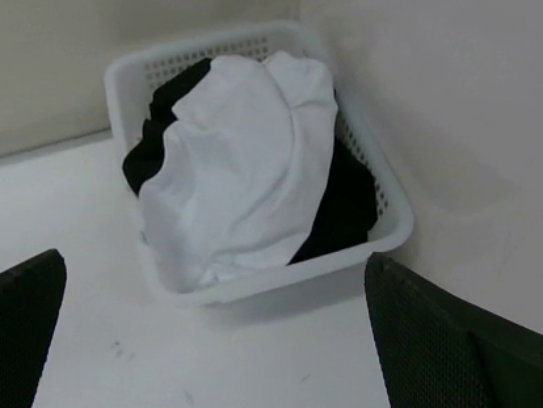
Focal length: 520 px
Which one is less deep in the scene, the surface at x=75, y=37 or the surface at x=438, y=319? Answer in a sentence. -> The surface at x=438, y=319 is in front.
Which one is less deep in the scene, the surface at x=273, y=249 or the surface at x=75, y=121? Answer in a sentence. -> The surface at x=273, y=249 is in front.
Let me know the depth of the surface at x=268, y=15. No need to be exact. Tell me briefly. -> Approximately 65 cm.
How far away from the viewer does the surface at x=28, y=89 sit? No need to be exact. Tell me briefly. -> Roughly 62 cm from the viewpoint.
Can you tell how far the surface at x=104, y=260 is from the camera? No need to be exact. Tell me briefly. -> Roughly 59 cm from the viewpoint.
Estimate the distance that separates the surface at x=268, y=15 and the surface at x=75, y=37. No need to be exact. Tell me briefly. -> roughly 24 cm
